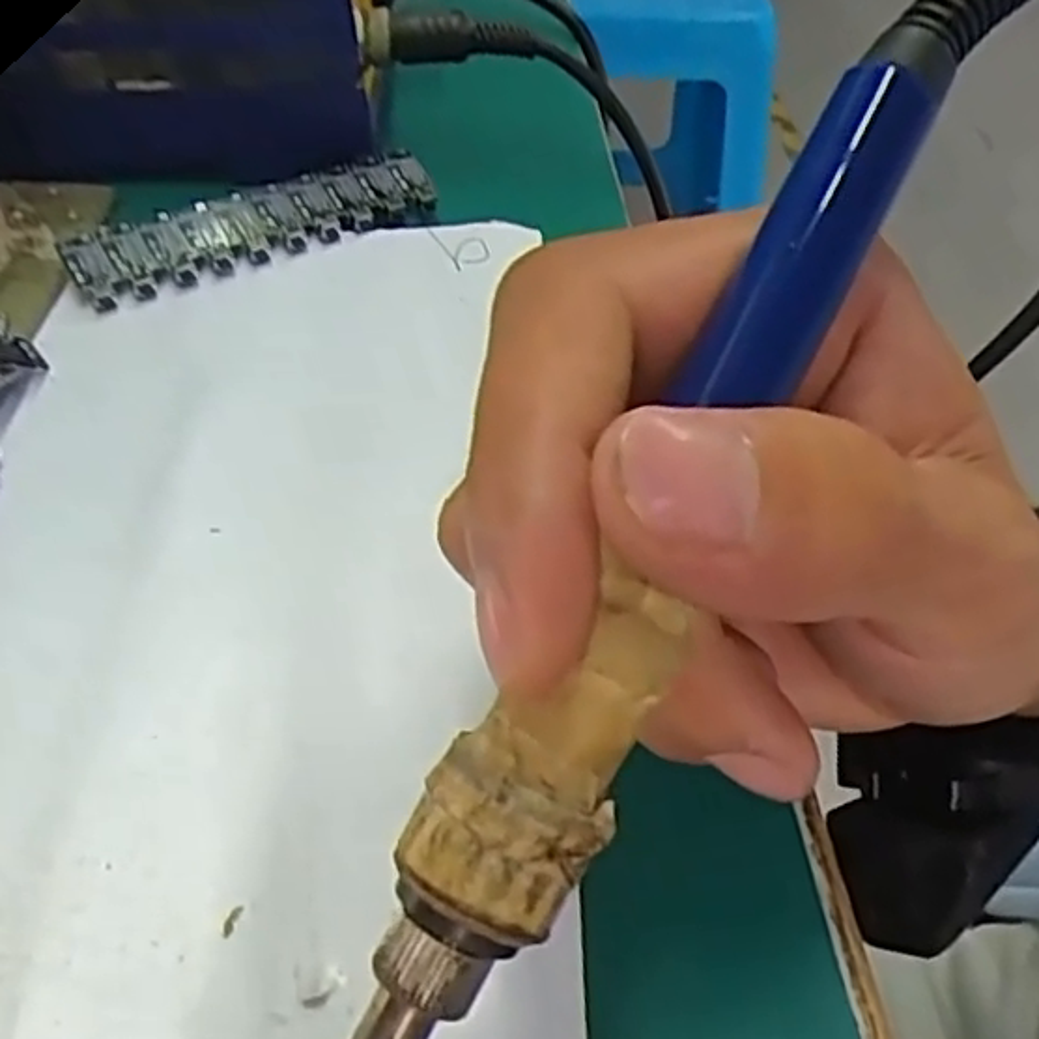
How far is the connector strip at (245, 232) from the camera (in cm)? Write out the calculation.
Endpoints: (72, 277), (428, 175)
Real size ≈ 10.6 cm
Apparent size = √((428 − 72)² + (277 − 175)²) = 370 px
Focal length ≈ 1090 px
Depth = focal length × real size / apparent size = 1090 × 10.6 / 370 = 31.2 cm
